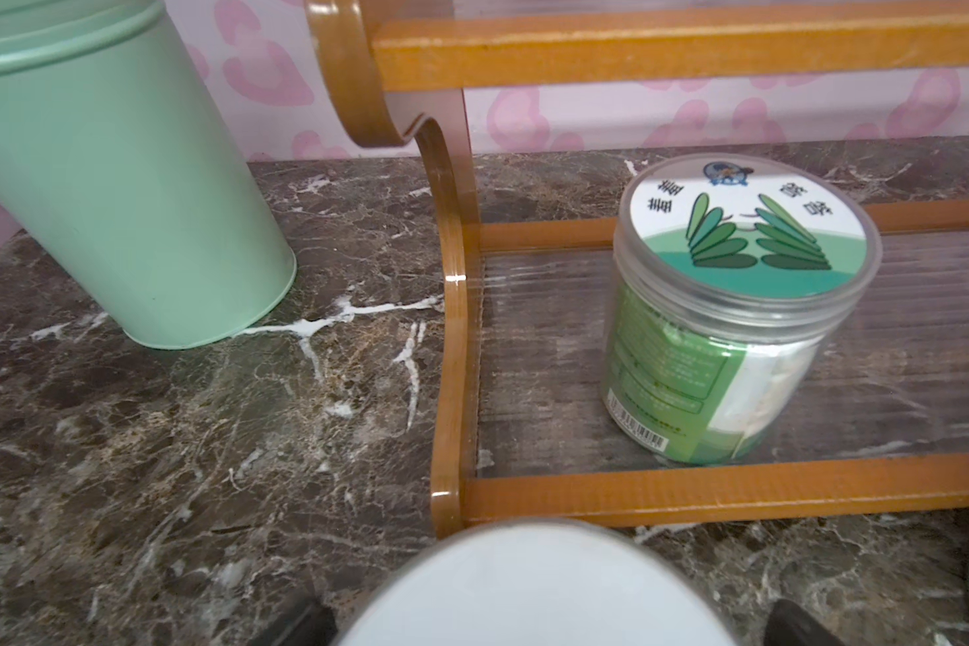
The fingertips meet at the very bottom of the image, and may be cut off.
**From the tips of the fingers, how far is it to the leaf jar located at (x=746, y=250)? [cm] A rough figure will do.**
About 11 centimetres

